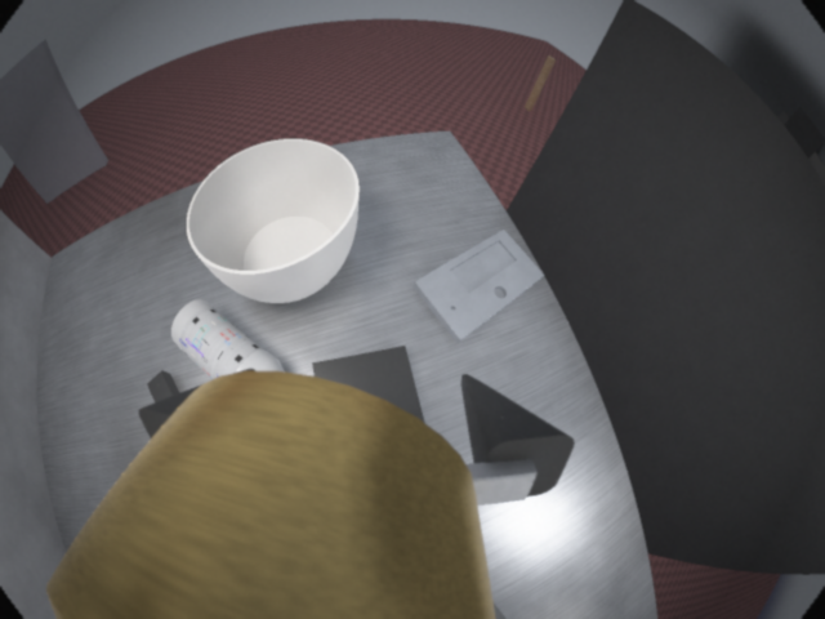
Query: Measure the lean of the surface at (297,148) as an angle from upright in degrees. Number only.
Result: 1
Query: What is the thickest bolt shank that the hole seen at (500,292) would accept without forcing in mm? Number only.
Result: 15
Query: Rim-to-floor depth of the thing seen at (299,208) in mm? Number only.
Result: 98
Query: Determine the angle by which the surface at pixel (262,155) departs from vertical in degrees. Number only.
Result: 1
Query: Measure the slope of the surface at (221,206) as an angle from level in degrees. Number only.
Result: 83
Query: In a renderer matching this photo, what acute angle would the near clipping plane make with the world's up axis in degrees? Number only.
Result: 66
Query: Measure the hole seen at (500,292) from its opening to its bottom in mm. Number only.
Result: 7
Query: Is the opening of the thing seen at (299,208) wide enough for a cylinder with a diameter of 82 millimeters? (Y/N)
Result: Y
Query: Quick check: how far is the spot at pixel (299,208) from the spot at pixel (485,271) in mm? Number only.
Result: 230
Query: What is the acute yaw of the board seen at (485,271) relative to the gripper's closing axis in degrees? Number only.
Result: 37
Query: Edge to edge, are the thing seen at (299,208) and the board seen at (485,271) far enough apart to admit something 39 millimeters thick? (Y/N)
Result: Y
